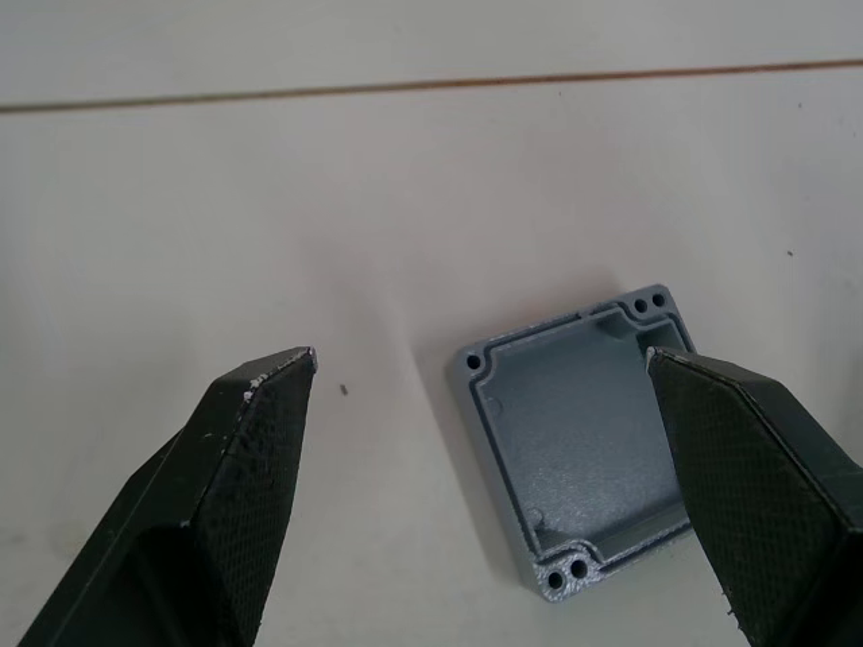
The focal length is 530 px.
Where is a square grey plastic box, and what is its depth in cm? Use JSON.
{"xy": [556, 398], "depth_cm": 17.0}
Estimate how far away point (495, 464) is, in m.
0.156
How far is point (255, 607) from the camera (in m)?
0.071
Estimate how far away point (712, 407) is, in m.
0.079
